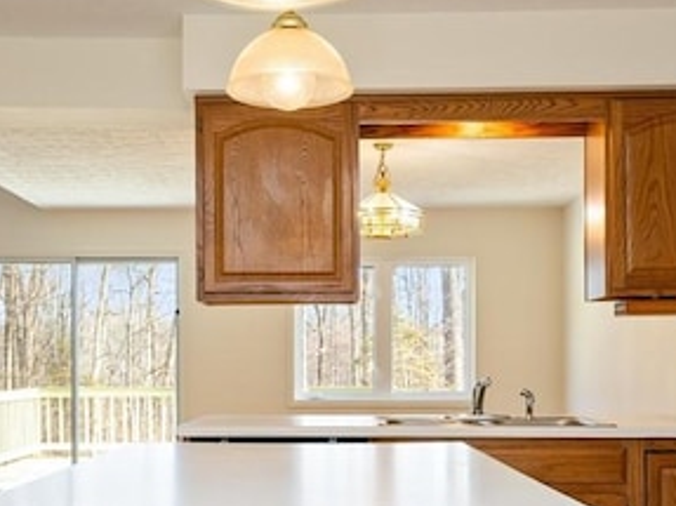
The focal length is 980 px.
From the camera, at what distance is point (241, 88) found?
7.31 feet

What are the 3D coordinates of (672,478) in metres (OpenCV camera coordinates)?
(1.14, 0.78, 3.37)

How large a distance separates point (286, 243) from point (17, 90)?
1228 millimetres

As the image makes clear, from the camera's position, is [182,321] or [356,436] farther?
[182,321]

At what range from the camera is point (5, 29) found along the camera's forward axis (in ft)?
12.3

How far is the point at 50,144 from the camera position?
18.1 ft

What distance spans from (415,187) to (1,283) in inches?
132

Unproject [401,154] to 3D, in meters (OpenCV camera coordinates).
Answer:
(0.36, -0.57, 5.80)

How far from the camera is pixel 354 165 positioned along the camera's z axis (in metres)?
3.68

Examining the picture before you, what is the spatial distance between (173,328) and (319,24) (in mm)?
4459

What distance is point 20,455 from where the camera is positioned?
25.0 ft

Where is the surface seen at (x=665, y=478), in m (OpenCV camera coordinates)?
(1.12, 0.78, 3.37)

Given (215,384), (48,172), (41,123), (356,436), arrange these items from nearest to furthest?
(356,436) < (41,123) < (48,172) < (215,384)

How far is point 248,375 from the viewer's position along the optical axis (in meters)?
7.57

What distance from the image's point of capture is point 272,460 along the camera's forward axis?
7.47 feet

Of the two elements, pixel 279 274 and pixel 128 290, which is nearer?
pixel 279 274

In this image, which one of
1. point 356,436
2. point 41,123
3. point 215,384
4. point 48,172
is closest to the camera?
point 356,436

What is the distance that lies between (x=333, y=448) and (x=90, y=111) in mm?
1956

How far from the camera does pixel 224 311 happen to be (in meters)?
7.66

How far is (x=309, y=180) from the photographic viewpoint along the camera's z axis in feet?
12.0

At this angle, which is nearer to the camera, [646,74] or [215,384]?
[646,74]

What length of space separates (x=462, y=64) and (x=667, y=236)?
978 mm

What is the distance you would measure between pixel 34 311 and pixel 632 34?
212 inches
